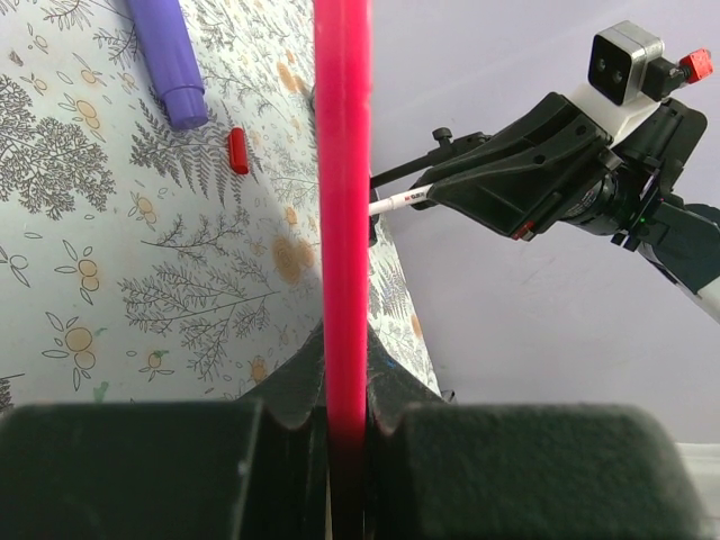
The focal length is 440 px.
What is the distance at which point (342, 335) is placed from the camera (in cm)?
6.5

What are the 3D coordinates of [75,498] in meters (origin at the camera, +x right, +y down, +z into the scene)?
(-0.019, 0.016, 0.031)

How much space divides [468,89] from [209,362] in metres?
0.661

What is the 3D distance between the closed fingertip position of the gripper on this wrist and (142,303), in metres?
0.144

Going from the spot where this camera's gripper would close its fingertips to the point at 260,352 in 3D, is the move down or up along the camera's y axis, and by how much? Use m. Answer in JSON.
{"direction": "down", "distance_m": 0.039}

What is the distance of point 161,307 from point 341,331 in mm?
215

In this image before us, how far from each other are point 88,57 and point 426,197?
0.767 feet

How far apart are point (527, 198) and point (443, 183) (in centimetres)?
6.8

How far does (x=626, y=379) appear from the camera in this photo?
669mm

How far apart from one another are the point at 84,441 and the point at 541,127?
35.6 cm

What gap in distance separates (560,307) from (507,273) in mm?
96

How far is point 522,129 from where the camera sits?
33.1cm

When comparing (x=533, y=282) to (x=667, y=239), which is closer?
(x=667, y=239)

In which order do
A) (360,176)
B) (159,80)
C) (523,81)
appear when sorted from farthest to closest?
(523,81) → (159,80) → (360,176)

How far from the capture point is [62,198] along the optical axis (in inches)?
8.44

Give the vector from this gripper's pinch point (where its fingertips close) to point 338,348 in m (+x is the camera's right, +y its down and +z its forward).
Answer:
(-0.001, -0.007, -0.083)

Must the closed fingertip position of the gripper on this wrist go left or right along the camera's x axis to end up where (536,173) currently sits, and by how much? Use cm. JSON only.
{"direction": "right", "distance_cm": 13.6}

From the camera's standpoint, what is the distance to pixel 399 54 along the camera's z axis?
0.784m

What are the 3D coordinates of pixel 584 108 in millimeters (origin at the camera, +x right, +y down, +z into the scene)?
(174, -123, 326)

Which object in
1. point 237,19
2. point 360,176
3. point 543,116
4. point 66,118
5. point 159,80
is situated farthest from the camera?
point 237,19

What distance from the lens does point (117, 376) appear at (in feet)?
0.698

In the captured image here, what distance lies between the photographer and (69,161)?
22.4 cm

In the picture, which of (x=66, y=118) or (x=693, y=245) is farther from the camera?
(x=693, y=245)

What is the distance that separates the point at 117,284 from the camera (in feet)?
0.750

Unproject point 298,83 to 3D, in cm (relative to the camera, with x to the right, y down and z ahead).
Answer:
(-6.8, -24.5, 56.6)

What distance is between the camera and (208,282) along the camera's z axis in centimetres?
29.4

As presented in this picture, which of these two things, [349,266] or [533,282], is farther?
[533,282]
